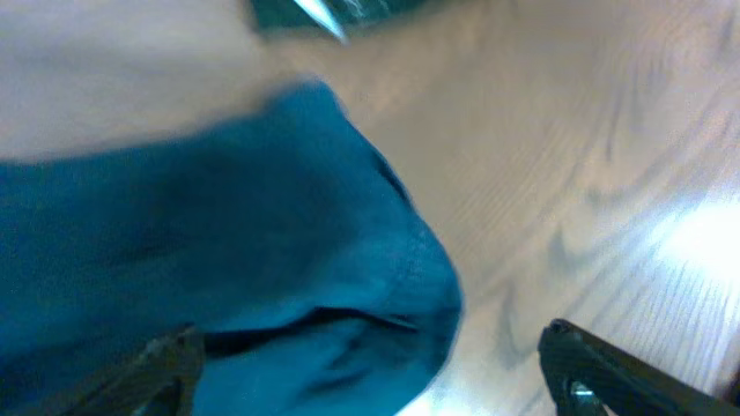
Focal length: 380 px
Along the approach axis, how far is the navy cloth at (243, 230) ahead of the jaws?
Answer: ~16.7 cm
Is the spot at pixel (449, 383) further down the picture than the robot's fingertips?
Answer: yes
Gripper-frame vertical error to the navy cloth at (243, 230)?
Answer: 6.2 cm down
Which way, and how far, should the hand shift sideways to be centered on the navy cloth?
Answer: 9.4 cm to the left
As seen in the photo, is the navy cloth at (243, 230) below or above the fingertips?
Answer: above
